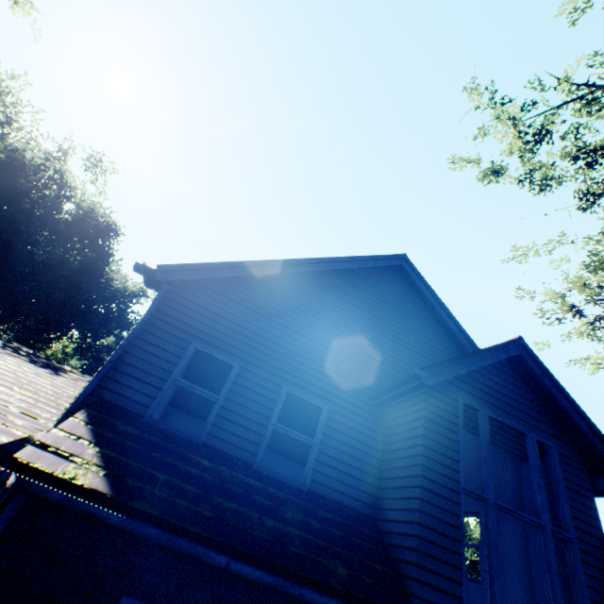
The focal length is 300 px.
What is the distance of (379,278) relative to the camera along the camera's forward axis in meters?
8.99

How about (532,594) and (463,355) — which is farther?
(532,594)

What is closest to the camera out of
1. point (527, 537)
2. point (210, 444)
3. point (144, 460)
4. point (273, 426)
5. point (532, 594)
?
point (144, 460)

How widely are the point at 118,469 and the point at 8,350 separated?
6798mm

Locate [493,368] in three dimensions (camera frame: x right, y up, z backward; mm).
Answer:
(4445, -1547, -7023)

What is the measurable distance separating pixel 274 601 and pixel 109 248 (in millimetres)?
37891

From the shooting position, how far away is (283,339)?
6723 millimetres

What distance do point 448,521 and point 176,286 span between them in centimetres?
650

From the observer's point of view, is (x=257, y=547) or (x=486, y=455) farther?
(x=486, y=455)

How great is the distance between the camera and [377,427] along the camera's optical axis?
643cm

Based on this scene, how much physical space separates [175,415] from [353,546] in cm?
1175

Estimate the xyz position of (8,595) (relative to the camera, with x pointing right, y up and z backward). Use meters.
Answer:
(-3.47, -3.47, -3.56)

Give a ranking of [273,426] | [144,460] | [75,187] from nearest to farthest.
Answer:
[144,460]
[273,426]
[75,187]

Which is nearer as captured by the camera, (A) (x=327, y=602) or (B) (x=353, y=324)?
(A) (x=327, y=602)

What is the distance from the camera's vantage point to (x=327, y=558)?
408 cm

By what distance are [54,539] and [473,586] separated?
31.2 feet

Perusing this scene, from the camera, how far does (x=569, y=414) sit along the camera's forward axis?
21.0 ft

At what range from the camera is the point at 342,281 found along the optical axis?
27.4 feet

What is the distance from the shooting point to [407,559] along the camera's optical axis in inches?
175

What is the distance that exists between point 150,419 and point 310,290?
450 centimetres

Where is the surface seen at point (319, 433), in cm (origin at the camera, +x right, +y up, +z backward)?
(34, -256, -587)

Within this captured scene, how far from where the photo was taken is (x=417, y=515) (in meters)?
4.65

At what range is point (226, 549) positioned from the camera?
11.7 ft
